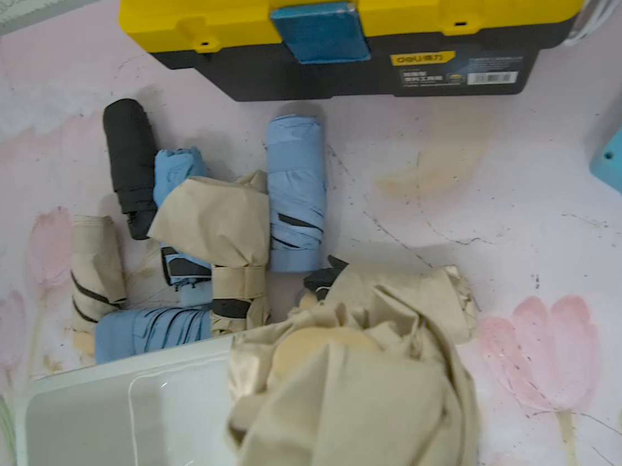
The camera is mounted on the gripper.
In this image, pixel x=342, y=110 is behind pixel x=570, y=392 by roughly 12.4 cm.
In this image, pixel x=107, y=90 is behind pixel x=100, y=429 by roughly 17.7 cm.
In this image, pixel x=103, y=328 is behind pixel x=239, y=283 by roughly 7.8 cm.
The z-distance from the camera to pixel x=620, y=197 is 31.7 cm.
